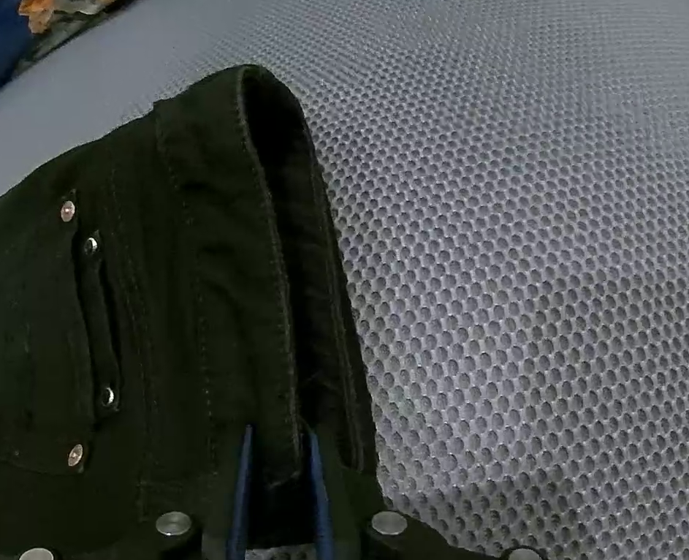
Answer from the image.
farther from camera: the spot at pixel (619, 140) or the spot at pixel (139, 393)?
spot at pixel (619, 140)
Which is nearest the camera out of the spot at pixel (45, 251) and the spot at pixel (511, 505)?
spot at pixel (511, 505)
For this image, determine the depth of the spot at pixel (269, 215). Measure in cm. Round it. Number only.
14
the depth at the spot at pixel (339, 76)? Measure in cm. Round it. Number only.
24
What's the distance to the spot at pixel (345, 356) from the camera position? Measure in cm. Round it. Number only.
15
